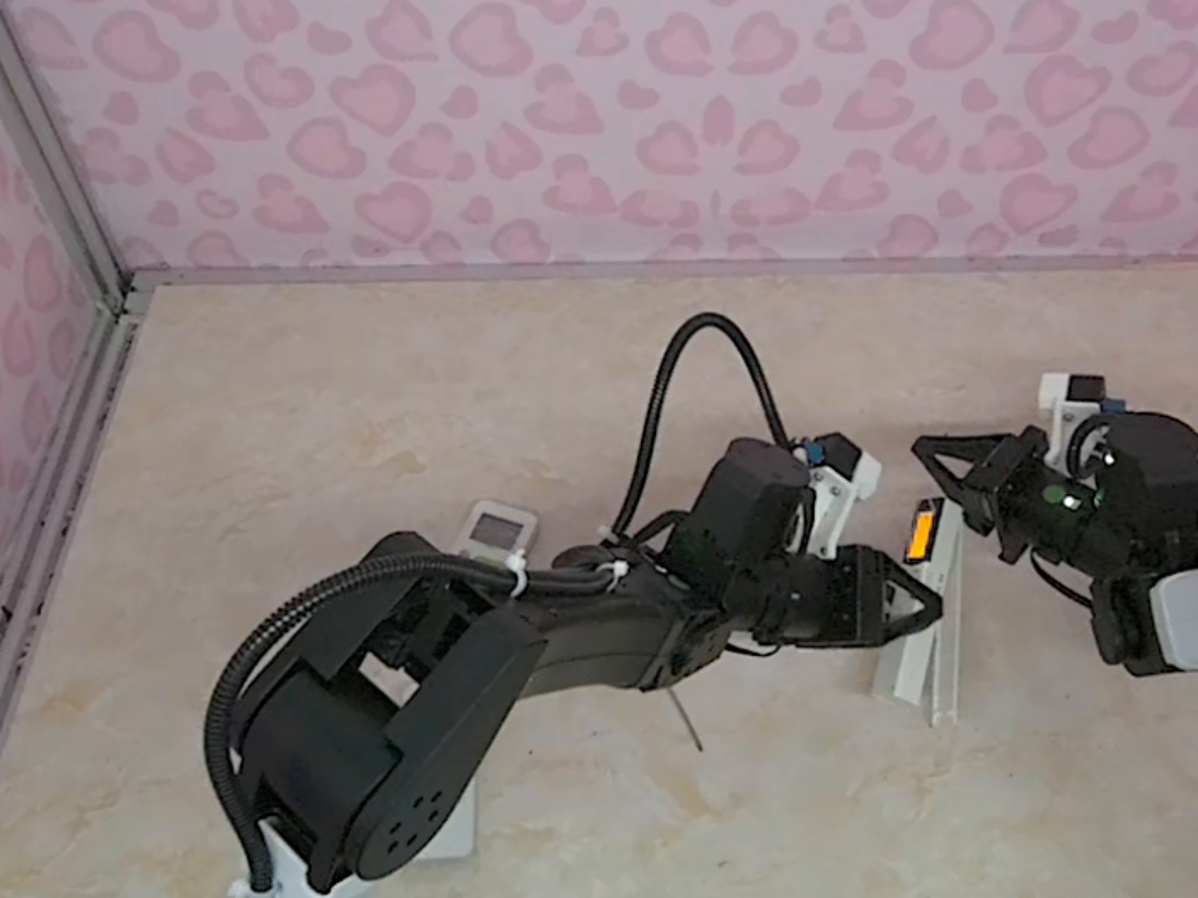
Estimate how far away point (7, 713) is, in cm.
96.7
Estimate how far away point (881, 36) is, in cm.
107.3
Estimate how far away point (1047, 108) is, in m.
1.14
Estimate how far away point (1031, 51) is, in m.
1.09
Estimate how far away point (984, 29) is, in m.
1.07
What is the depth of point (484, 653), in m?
0.55
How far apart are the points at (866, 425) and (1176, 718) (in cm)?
33.9
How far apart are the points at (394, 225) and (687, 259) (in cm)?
28.6
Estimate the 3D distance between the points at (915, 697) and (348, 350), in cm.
60.3
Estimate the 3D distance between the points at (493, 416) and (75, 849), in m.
0.46
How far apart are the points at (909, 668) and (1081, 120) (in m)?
0.54
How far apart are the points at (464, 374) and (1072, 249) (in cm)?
60.8
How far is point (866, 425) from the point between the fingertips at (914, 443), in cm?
12.6
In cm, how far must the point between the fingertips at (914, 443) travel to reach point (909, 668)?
18.4
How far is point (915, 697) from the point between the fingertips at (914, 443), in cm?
20.2
